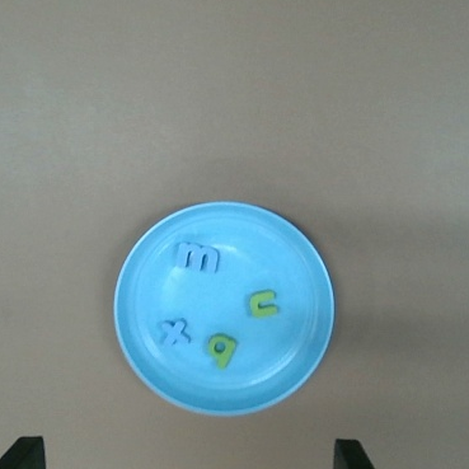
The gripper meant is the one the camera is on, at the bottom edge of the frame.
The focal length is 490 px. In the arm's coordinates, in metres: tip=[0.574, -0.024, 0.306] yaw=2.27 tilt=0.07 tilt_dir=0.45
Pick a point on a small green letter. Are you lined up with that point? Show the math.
Small green letter: pixel (223, 345)
Spot straight below the gripper: (215, 295)
Offset right in the image ≈ 0.006 m
Offset up in the image ≈ -0.050 m
Image right, in the arm's axes = (cos(yaw), sin(yaw)) = (cos(2.27), sin(2.27)) = (-0.644, 0.765)
Image up, in the arm's axes = (-sin(yaw), cos(yaw)) = (-0.765, -0.644)
Move = offset right · image right + offset up · image up = 0.006 · (-0.644, 0.765) + (-0.050) · (-0.765, -0.644) = (0.034, 0.037) m
New position = tip + move = (0.574, -0.024) + (0.034, 0.037) = (0.608, 0.013) m
Length of the move = √(0.034² + 0.037²) = 0.050 m
Lined up (within 0.02 m)? 0.050 ≥ 0.02, so no
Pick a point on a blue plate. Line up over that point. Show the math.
Blue plate: pixel (225, 301)
Spot straight below the gripper: (215, 295)
Offset right in the image ≈ 0.010 m
Offset up in the image ≈ -0.007 m
Image right, in the arm's axes = (cos(yaw), sin(yaw)) = (cos(2.27), sin(2.27)) = (-0.644, 0.765)
Image up, in the arm's axes = (-sin(yaw), cos(yaw)) = (-0.765, -0.644)
Move = offset right · image right + offset up · image up = 0.010 · (-0.644, 0.765) + (-0.007) · (-0.765, -0.644) = (-0.001, 0.012) m
New position = tip + move = (0.574, -0.024) + (-0.001, 0.012) = (0.573, -0.012) m
Length of the move = √((-0.001)² + 0.012²) = 0.012 m
Lined up already (within 0.02 m)? 0.012 < 0.02, so yes
